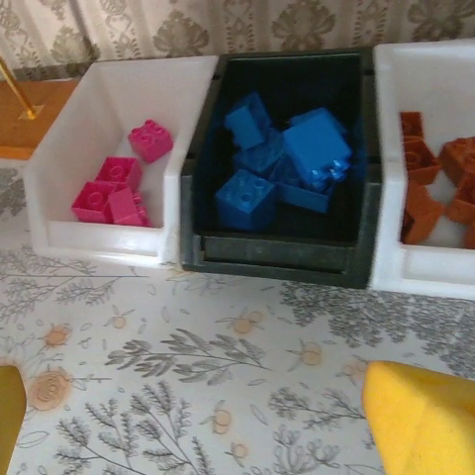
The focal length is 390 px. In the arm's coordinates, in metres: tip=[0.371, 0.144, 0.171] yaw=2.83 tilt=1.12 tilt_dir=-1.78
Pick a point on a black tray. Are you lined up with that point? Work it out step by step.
Black tray: pixel (285, 262)
Spot straight below the gripper: (249, 473)
Offset right in the image: about 0.039 m
Offset up in the image: about 0.111 m
Image right, in the arm's axes = (cos(yaw), sin(yaw)) = (cos(2.83), sin(2.83)) = (-0.952, 0.307)
Image up, in the arm's axes = (-sin(yaw), cos(yaw)) = (-0.307, -0.952)
Move = offset right * image right + offset up * image up = 0.039 * (-0.952, 0.307) + 0.111 * (-0.307, -0.952) = (-0.071, -0.094) m
New position = tip + move = (0.371, 0.144) + (-0.071, -0.094) = (0.300, 0.050) m
Distance to move = sqrt((-0.071)^2 + (-0.094)^2) = 0.118 m
Lined up (within 0.02 m)? 0.118 >= 0.02, so no
